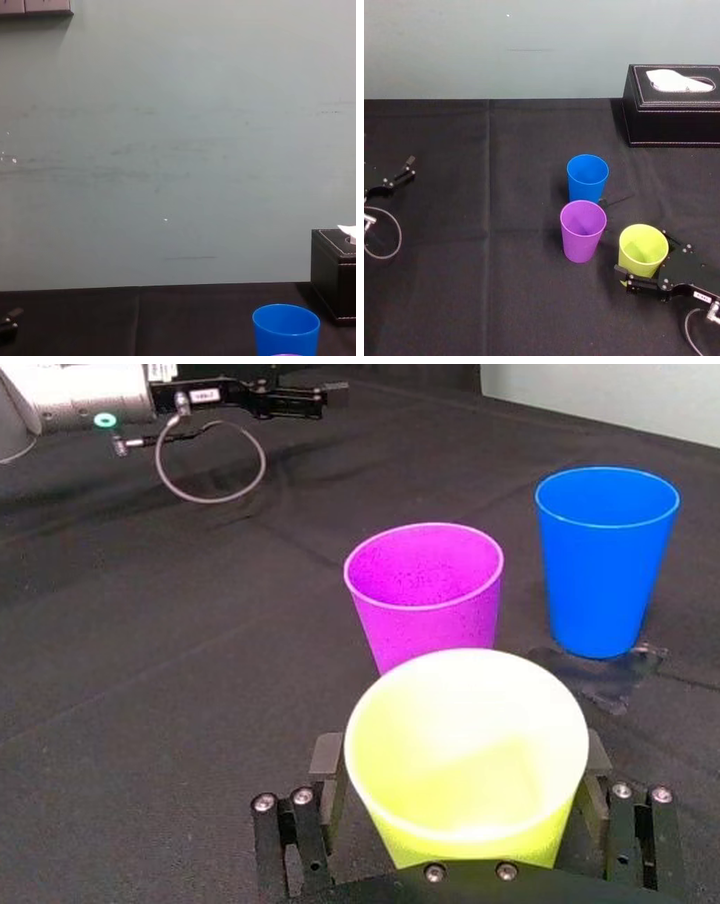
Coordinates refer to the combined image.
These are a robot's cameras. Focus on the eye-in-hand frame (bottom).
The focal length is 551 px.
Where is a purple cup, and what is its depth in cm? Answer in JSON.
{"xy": [425, 592], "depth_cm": 26.1}
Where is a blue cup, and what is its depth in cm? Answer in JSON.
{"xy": [606, 559], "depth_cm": 23.8}
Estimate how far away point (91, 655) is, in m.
0.322
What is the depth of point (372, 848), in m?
0.207
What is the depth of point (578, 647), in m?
0.279
